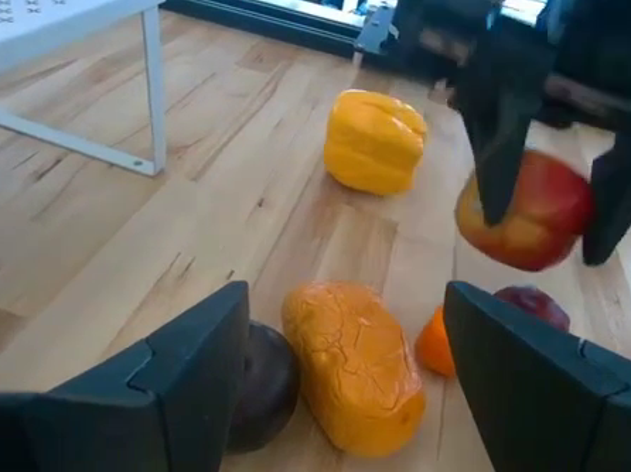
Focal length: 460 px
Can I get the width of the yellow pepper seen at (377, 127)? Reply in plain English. It's about 73 mm across.
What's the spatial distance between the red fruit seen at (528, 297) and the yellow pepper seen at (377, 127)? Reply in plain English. They're about 156 mm apart.
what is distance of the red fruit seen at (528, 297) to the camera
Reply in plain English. It's 254 mm away.
